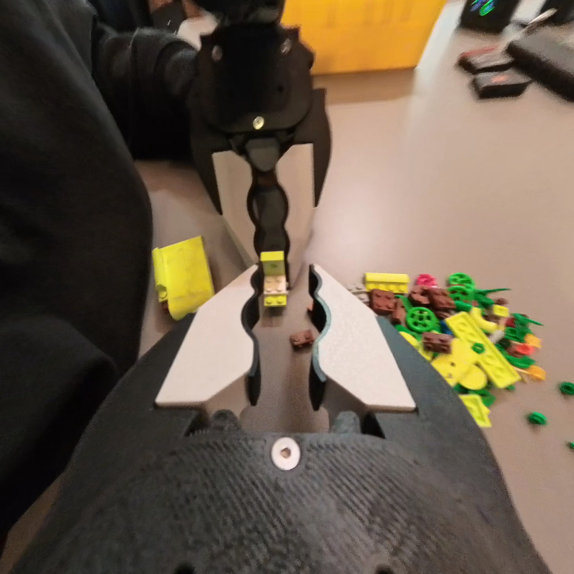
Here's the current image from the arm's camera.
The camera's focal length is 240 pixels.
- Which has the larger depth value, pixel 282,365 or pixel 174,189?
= pixel 174,189
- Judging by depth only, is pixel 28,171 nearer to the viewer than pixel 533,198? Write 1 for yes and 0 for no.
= 1
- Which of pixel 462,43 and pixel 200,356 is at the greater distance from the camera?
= pixel 462,43
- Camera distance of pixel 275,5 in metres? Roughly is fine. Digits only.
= 0.11
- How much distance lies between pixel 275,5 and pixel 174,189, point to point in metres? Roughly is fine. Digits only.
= 0.19
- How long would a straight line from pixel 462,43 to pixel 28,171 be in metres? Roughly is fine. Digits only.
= 0.59
